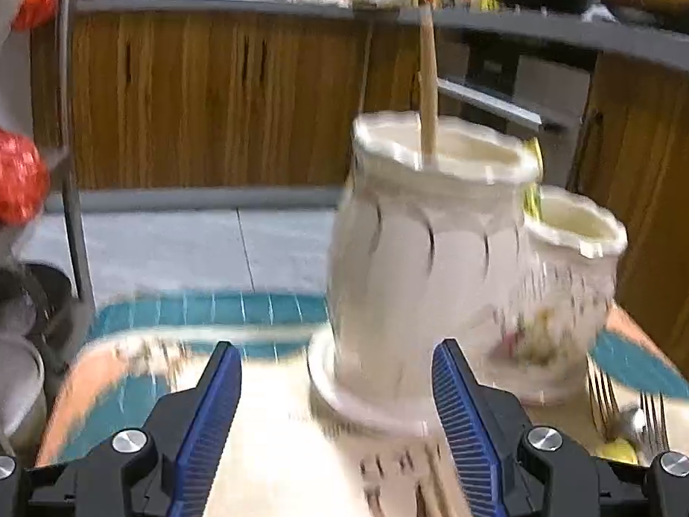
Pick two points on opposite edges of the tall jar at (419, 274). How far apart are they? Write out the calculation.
Physical size ≈ 8.2 cm
Endpoints: (331, 257), (510, 292)
Size in pixels = sqrt((510 - 331)^2 + (292 - 257)^2) = 182 px
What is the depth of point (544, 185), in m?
0.752
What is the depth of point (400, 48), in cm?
129.0
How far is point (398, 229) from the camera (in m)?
0.181
